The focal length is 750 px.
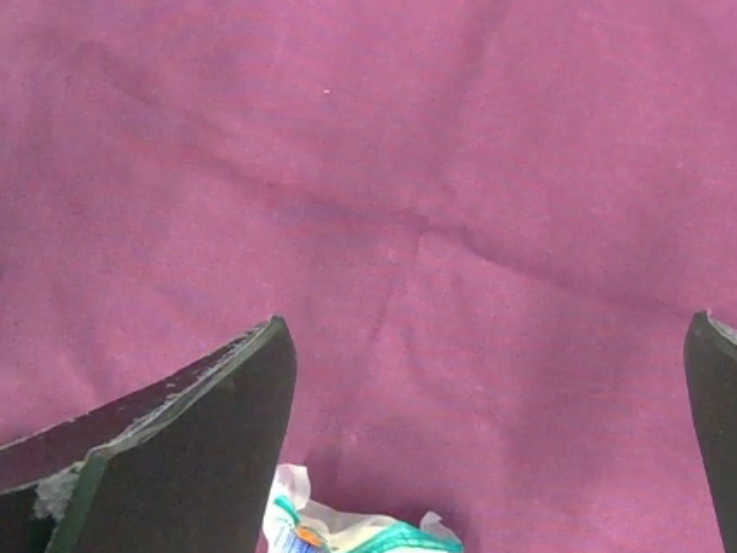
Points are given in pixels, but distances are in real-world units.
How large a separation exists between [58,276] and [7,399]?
0.045 m

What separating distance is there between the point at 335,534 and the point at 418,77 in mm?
159

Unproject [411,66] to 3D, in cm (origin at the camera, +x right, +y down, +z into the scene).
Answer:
(1.6, -7.5, 26.6)

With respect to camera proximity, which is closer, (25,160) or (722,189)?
(722,189)

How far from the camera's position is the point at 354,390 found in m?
0.265

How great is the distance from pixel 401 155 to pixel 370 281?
0.046 metres

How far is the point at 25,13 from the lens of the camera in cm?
28.5

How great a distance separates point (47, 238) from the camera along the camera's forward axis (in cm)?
28.1

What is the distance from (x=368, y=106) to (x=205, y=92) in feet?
0.189

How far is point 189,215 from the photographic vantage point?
0.275 meters

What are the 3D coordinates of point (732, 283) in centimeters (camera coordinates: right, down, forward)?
(12.9, 0.3, 24.9)

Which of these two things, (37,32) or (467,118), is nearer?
(467,118)

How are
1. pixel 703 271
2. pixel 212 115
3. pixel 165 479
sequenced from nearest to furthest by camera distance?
pixel 165 479 < pixel 703 271 < pixel 212 115

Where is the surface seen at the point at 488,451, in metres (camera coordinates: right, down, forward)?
(0.042, 0.061, 0.259)

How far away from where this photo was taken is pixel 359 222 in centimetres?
26.7

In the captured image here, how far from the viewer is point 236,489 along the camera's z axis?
121mm

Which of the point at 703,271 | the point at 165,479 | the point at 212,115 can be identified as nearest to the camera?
the point at 165,479

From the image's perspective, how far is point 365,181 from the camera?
10.52 inches

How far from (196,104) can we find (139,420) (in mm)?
195

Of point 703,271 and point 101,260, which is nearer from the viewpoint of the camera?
point 703,271

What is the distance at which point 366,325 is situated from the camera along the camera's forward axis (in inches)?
10.44

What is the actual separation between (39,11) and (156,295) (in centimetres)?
11.0

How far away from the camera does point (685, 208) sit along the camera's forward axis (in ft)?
0.828
